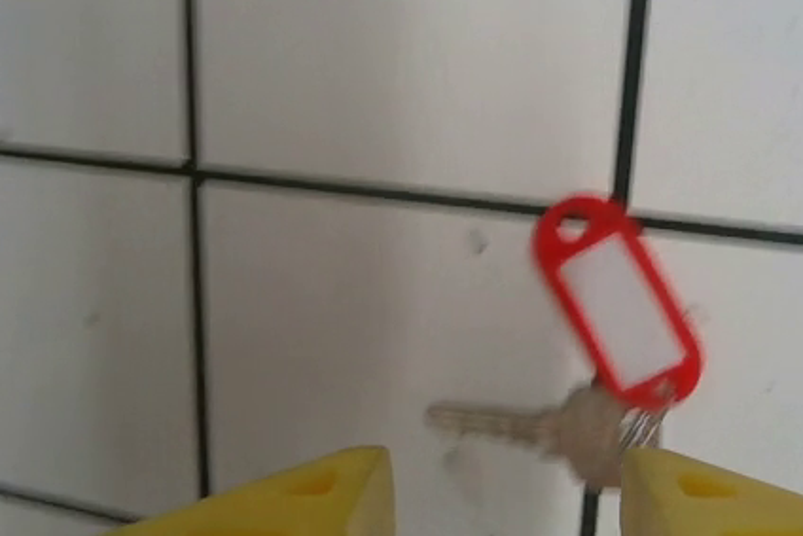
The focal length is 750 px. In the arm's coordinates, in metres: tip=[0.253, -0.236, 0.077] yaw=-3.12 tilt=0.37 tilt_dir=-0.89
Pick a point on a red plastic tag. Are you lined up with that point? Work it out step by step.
Red plastic tag: at (618, 302)
Where the gripper would land: (581, 317)
Error right in the image: about 0.007 m
Error up in the image: about 0.004 m
Image right, in the arm's axes = (cos(yaw), sin(yaw)) = (cos(-3.12), sin(-3.12)) = (-1.000, -0.022)
Image up, in the arm's axes = (-sin(yaw), cos(yaw)) = (0.022, -1.000)
Move = error right * image right + error up * image up = 0.007 * (-1.000, -0.022) + 0.004 * (0.022, -1.000) = (-0.007, -0.004) m
Target = tip + move = (0.253, -0.236) + (-0.007, -0.004) = (0.246, -0.240) m
Distance to move = sqrt((-0.007)^2 + (-0.004)^2) = 0.008 m
Lined up (within 0.02 m)? 0.008 < 0.02, so yes
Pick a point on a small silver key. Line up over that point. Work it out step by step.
Small silver key: at (519, 425)
Where the gripper would land: (581, 317)
Error right in the image: about -0.015 m
Error up in the image: about -0.027 m
Image right, in the arm's axes = (cos(yaw), sin(yaw)) = (cos(-3.12), sin(-3.12)) = (-1.000, -0.022)
Image up, in the arm's axes = (-sin(yaw), cos(yaw)) = (0.022, -1.000)
Move = error right * image right + error up * image up = -0.015 * (-1.000, -0.022) + (-0.027) * (0.022, -1.000) = (0.014, 0.027) m
Target = tip + move = (0.253, -0.236) + (0.014, 0.027) = (0.267, -0.209) m
Distance to move = sqrt(0.014^2 + 0.027^2) = 0.030 m
Lined up already (within 0.02 m)? 0.030 >= 0.02, so no
